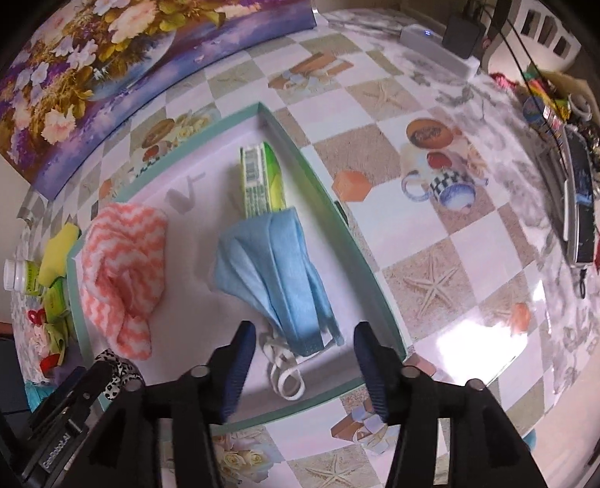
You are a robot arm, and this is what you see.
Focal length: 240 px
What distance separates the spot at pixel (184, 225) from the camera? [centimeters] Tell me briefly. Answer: Close to 19 cm.
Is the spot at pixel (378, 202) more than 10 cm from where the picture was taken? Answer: Yep
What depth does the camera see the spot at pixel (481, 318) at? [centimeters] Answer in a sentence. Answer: The spot at pixel (481, 318) sits about 14 cm away.
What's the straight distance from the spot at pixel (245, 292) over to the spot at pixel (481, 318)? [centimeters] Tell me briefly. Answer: Approximately 18 cm.
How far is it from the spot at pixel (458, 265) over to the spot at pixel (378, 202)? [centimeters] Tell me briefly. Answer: Estimated: 8 cm.
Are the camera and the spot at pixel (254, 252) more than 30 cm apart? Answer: Nope
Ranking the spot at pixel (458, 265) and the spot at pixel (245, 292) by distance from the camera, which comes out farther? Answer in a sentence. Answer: The spot at pixel (458, 265) is further.
